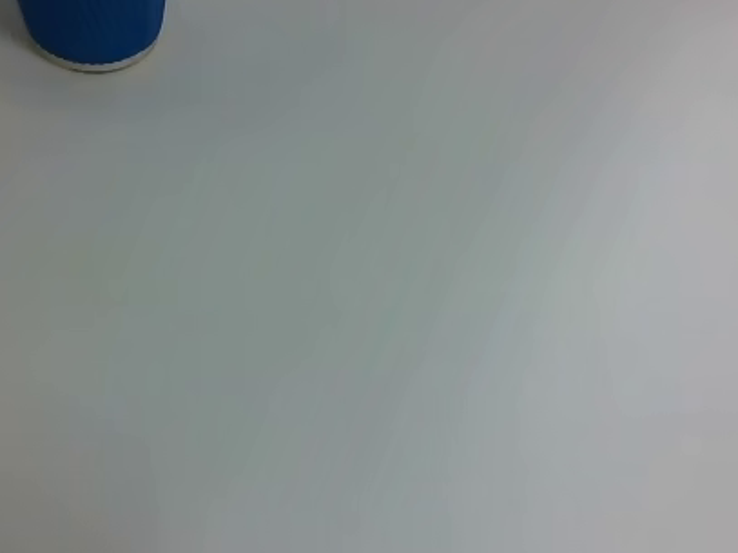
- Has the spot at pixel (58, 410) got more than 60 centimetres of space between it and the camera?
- No
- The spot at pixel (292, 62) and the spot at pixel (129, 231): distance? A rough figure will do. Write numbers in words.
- Nine centimetres
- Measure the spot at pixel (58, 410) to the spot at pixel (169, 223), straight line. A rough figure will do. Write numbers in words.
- Seven centimetres
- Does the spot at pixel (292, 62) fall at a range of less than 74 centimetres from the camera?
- Yes
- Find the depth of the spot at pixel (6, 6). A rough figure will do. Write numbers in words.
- Thirty-eight centimetres
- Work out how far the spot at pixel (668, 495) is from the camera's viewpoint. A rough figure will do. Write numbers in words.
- Thirty-one centimetres
